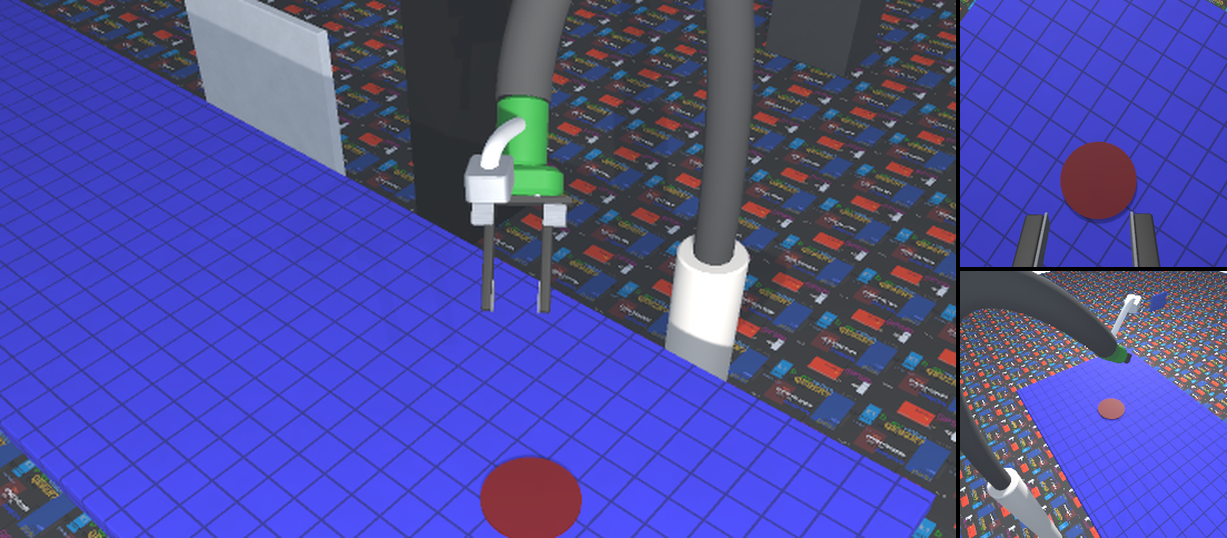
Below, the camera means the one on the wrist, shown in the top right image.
- the coaster at (1098,180) range from camera: 14.9 inches
- pixel (1174,209) depth (from camera): 14.4 inches
- the coaster at (1098,180) distance from pixel (974,114): 7.9 inches
- depth to pixel (974,114): 16.3 inches
- closer to camera (pixel (1019,34) vs pixel (1165,258)): Pixel (1165,258)
- pixel (1192,22) z distance from camera: 15.7 inches
